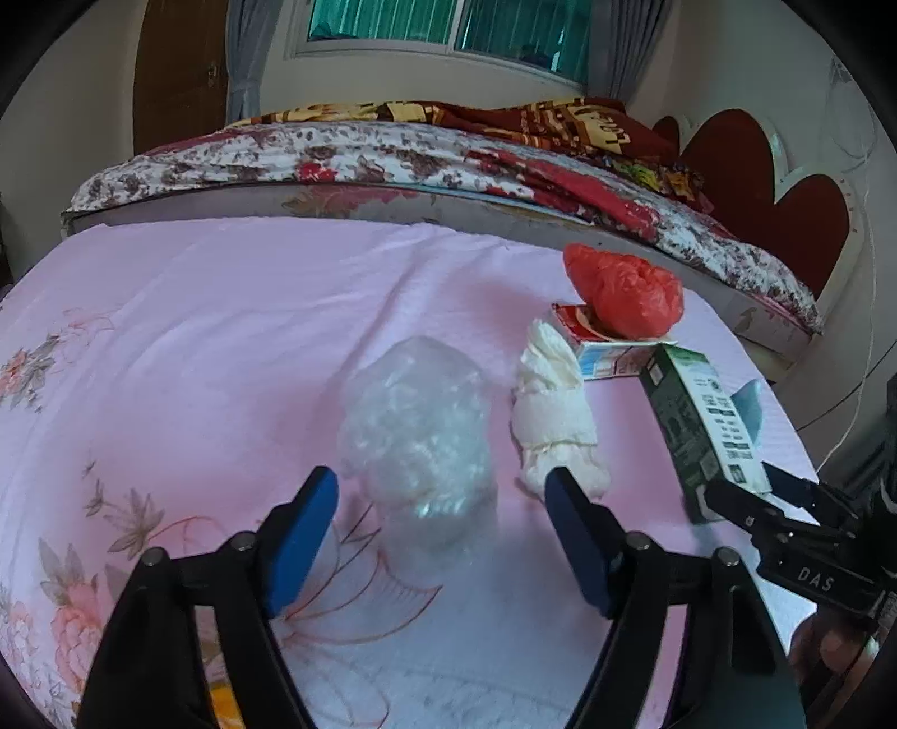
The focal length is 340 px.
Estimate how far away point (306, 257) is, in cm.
29.3
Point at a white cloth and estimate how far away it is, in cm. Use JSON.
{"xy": [553, 426], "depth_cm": 15.8}
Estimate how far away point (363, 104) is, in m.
1.174
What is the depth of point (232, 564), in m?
0.060
